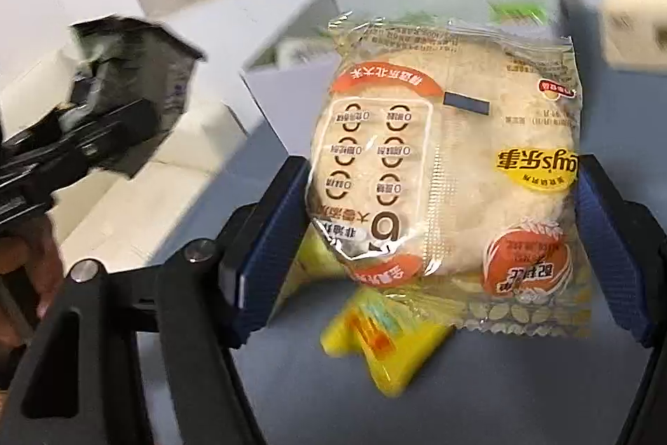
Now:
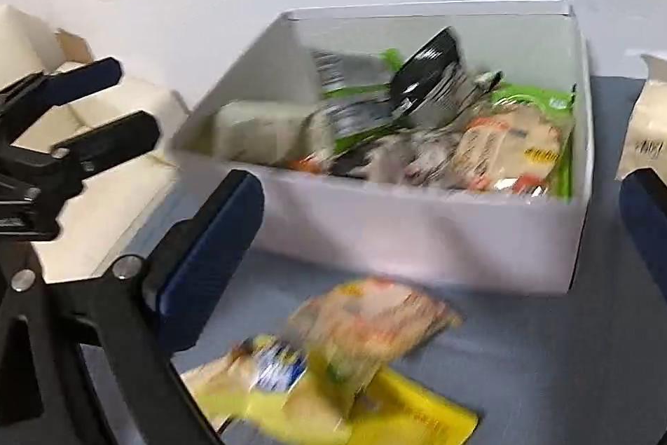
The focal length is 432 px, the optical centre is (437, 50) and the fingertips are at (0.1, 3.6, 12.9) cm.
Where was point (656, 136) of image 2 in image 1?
[622, 10]
